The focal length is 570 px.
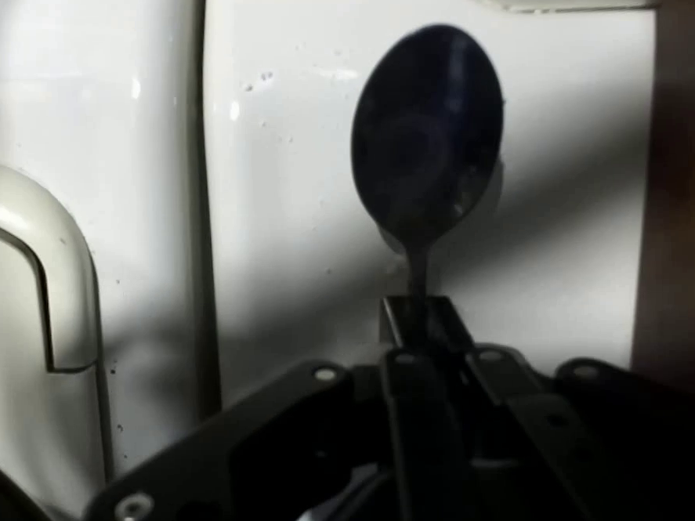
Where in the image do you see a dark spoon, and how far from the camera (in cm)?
(428, 135), 14.4 cm

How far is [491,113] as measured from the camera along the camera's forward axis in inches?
5.68

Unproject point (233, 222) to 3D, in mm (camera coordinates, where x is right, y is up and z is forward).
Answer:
(-36, 12, 180)

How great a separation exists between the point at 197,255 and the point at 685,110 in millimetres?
148

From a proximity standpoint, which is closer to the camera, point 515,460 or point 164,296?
point 515,460

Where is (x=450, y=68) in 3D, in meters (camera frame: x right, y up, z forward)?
(0.024, 0.045, 0.136)

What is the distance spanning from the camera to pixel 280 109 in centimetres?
17.6

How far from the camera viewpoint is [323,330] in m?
0.19

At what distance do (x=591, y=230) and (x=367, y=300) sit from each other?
7.5cm

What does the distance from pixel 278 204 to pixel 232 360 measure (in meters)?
0.05

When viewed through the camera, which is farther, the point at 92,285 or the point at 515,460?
the point at 92,285

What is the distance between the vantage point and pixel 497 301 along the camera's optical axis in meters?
0.19

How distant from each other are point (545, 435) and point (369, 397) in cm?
3.8

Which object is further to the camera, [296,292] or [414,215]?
[296,292]

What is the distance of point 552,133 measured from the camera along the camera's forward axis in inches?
7.18

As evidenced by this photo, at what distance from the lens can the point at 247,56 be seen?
0.18 m

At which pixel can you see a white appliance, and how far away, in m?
(296, 213), 0.181 m

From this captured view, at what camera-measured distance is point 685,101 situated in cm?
16.7

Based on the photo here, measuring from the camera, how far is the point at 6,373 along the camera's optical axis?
6.69 inches
